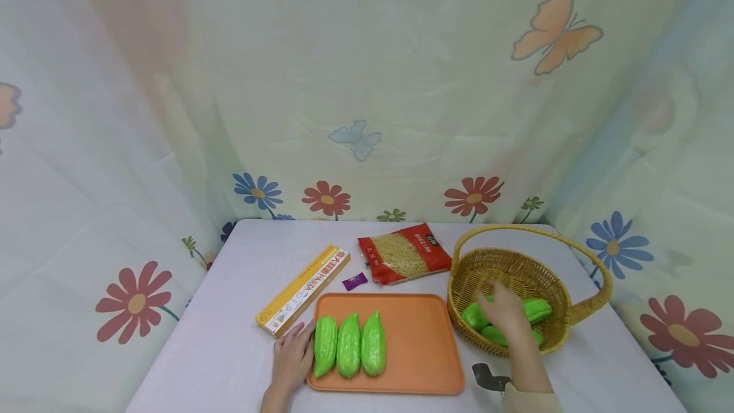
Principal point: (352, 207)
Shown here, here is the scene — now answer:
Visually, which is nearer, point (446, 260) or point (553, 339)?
point (553, 339)

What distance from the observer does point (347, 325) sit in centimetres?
57.5

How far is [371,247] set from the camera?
744 mm

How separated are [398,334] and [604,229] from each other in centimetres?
56.6

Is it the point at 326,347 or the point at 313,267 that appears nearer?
the point at 326,347

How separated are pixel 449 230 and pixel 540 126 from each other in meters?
0.408

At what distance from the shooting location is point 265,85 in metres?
0.576

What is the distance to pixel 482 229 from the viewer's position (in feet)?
1.688

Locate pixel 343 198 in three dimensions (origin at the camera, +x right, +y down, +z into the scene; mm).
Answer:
(-27, -31, 817)

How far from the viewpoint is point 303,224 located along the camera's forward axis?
2.994 feet

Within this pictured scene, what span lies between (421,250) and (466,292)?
15.3 centimetres

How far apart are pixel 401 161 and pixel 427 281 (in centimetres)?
34.8

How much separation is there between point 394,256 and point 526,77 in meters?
0.525

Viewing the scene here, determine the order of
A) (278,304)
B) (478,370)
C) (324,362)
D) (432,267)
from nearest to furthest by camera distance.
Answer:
1. (478,370)
2. (324,362)
3. (278,304)
4. (432,267)

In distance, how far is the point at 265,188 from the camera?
2.630 feet

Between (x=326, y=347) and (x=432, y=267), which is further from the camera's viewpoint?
(x=432, y=267)

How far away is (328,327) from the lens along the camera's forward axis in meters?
0.570

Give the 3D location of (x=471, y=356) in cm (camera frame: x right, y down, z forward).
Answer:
(23.7, 32.9, 54.4)

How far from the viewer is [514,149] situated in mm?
659

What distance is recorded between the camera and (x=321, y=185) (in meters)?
0.791

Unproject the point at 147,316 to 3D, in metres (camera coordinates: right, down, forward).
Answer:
(-0.443, 0.261, 0.588)

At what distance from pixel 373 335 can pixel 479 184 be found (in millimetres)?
499

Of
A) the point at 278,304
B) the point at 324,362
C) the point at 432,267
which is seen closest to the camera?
the point at 324,362
